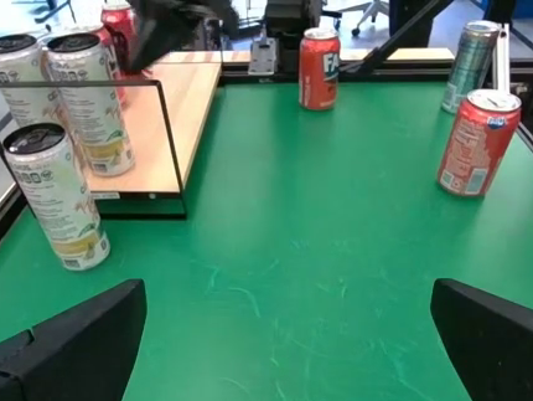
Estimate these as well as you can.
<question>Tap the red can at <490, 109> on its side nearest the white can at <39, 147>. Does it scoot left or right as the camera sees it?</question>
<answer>right</answer>
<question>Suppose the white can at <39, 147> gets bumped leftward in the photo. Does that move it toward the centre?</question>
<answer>no</answer>
